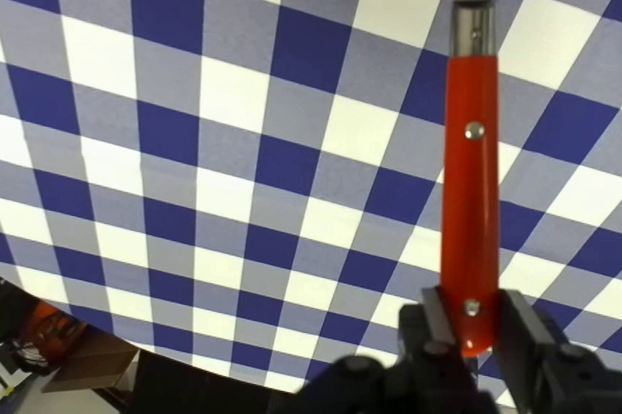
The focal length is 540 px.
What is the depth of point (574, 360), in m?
0.12
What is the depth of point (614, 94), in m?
0.31
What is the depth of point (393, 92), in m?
0.32
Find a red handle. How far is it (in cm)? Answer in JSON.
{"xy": [469, 214], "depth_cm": 15.8}
